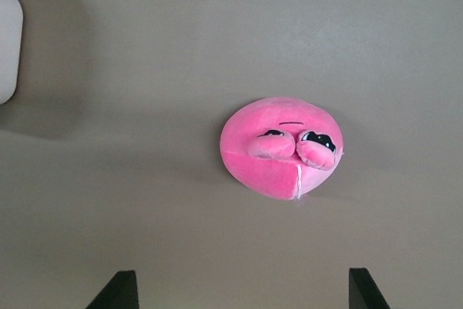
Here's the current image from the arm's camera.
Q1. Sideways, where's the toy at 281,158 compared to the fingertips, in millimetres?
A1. Estimate: 32 millimetres right.

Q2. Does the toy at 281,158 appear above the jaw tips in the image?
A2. Yes.

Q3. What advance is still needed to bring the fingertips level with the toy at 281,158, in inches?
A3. 11.3 inches or so.

